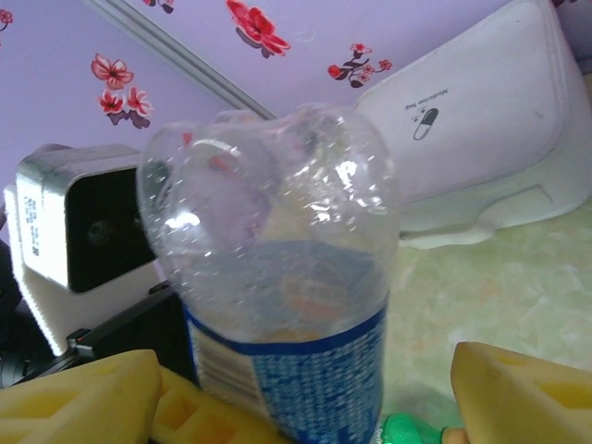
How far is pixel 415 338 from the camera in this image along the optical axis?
15.44 inches

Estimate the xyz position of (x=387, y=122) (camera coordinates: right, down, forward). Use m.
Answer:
(0.110, -0.124, 0.446)

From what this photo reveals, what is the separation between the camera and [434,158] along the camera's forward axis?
0.364 m

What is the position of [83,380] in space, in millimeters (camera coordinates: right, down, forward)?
(-44, 32, 73)

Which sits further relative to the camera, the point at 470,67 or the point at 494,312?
the point at 470,67

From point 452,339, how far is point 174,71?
2.263ft

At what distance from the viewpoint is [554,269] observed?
32.0 cm

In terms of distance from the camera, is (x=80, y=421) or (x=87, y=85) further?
(x=87, y=85)

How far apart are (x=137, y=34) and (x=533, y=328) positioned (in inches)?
30.22

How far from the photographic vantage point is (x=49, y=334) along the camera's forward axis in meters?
0.130

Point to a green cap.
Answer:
[412, 433]

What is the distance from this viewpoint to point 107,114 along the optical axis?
2.174 feet

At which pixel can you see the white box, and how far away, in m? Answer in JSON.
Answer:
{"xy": [481, 111], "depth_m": 0.344}

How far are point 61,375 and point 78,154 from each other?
0.073 m

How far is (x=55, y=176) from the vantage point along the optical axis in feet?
0.340

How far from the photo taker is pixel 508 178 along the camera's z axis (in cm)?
29.5

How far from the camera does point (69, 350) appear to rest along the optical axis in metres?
0.131

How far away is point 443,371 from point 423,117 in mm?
271

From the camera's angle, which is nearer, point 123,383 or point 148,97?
point 123,383
